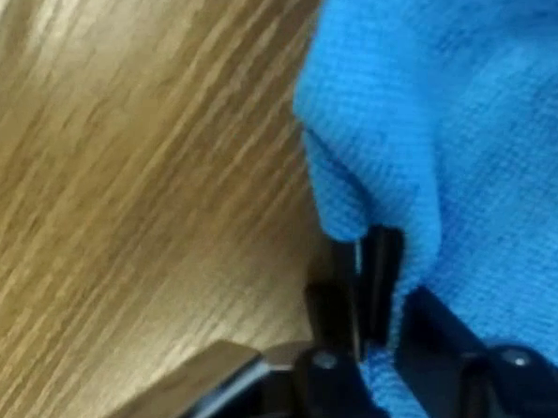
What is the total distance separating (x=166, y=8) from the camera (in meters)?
0.148

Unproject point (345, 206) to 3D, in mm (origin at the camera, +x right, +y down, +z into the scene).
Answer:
(14, 0, 147)

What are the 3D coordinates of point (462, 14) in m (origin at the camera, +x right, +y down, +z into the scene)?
(0.034, -0.036, 0.133)

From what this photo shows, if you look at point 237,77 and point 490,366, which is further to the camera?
point 237,77

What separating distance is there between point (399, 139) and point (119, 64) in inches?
2.51

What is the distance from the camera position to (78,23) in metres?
0.151

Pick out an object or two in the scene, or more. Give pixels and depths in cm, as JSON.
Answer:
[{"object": "wooden table", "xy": [0, 210], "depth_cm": 16.9}]

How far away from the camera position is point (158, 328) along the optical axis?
180 mm

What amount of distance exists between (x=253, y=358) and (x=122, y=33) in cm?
7.6

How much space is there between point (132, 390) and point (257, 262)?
2.15 inches

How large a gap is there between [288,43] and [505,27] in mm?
44

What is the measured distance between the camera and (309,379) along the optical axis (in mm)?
113

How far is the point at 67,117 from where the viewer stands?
0.522 feet

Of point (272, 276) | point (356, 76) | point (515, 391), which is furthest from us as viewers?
point (272, 276)

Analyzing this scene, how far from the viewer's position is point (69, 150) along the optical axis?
0.162 metres

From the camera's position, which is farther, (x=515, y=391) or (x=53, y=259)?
(x=53, y=259)

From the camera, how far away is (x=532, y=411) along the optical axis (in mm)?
101

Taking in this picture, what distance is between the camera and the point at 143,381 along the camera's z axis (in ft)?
0.614
